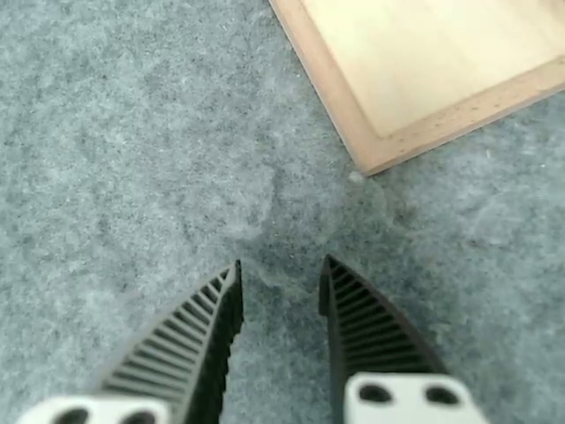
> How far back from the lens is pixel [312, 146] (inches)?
5.6 in.
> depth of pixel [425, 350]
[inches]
3.3 in.
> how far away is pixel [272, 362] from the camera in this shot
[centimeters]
12.8 cm.
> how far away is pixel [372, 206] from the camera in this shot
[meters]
0.134 m.
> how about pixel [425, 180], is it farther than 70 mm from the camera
Yep.
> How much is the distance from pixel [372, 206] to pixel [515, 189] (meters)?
0.045 m.
